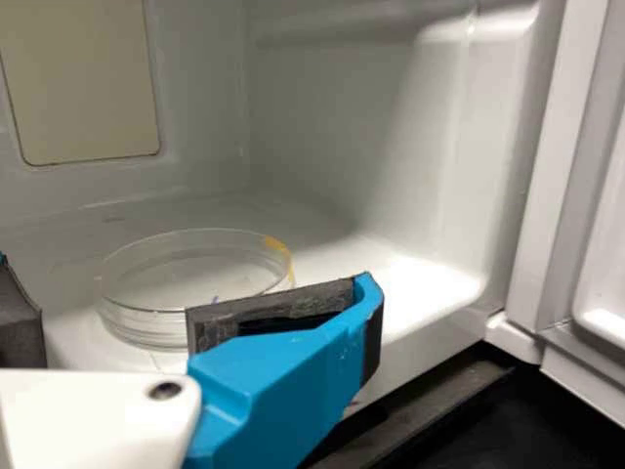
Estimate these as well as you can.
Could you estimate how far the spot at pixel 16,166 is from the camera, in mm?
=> About 326mm.
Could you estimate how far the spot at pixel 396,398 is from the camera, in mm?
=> About 222mm.
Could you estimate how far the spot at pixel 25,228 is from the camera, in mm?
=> About 326mm.
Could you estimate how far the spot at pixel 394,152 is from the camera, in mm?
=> About 262mm.
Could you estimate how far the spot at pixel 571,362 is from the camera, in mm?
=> About 206mm.
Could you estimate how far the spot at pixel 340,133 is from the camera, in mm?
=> About 303mm.
